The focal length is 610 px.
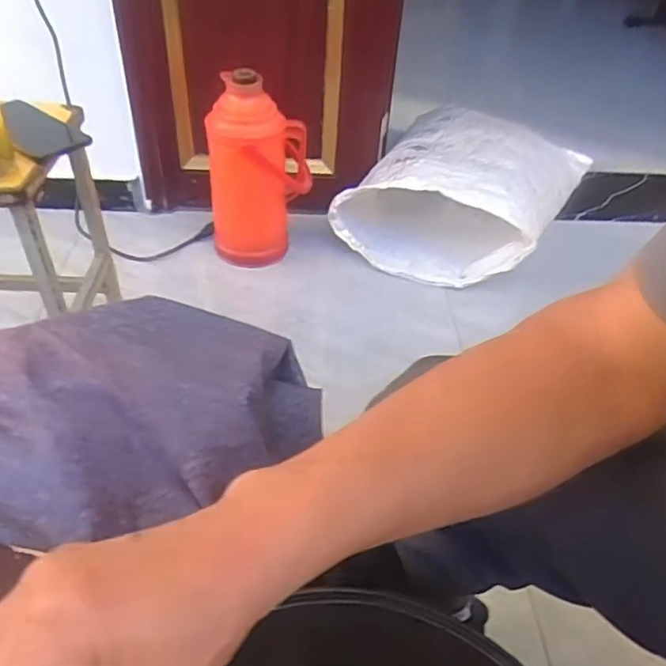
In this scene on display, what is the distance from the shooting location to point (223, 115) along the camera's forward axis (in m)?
1.122

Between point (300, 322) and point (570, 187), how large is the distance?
863mm

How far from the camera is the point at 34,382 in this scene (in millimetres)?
461

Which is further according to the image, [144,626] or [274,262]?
[274,262]

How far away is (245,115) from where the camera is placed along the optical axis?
44.38 inches

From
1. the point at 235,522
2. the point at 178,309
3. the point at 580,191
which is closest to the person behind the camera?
the point at 235,522

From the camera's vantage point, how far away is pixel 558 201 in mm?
1490

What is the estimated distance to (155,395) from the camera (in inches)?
19.55

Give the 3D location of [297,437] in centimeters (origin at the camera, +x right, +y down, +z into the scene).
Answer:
(-3.8, 11.0, 64.1)

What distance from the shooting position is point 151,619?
0.703 ft

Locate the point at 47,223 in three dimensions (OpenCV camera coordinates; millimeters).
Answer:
(-668, -256, 1422)

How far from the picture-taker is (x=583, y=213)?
160.3cm

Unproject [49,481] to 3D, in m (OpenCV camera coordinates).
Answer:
(-0.196, 0.103, 0.422)

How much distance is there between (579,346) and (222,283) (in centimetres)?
102.9

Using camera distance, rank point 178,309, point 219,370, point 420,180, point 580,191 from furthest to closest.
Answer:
1. point 580,191
2. point 420,180
3. point 178,309
4. point 219,370

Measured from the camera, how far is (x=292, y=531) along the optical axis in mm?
252

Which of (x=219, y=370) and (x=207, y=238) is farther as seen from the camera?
(x=207, y=238)

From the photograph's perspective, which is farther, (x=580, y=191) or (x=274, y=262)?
(x=580, y=191)

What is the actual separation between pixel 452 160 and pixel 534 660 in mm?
996

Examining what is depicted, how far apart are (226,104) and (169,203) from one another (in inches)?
15.68

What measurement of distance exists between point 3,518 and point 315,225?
1206mm

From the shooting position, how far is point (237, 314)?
1195 millimetres

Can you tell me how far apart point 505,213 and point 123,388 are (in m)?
0.909
